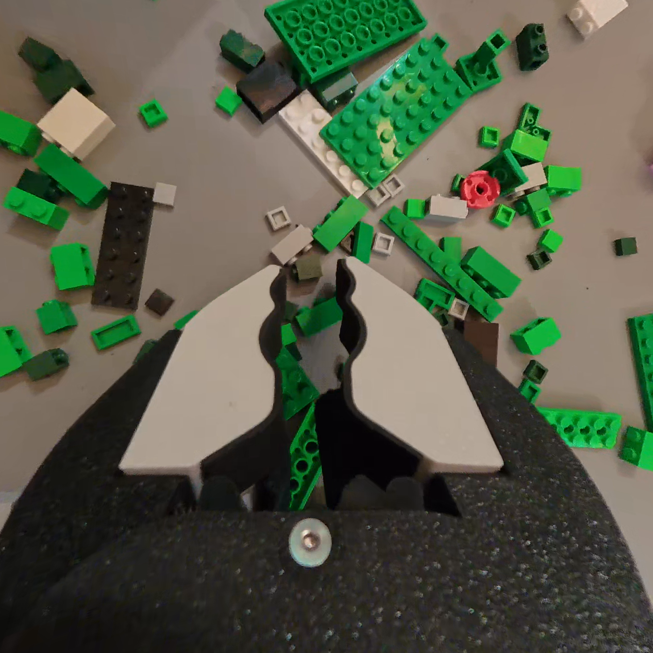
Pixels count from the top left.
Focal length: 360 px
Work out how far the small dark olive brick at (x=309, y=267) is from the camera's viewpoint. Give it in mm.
142 millimeters.

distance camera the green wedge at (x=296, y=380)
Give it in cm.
14.3 centimeters.

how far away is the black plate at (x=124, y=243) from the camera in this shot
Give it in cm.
13.5 centimeters.

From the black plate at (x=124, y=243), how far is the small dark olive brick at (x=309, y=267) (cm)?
7.2 centimeters.

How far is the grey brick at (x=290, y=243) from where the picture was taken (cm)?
14.0 centimeters.

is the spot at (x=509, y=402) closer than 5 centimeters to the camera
No.

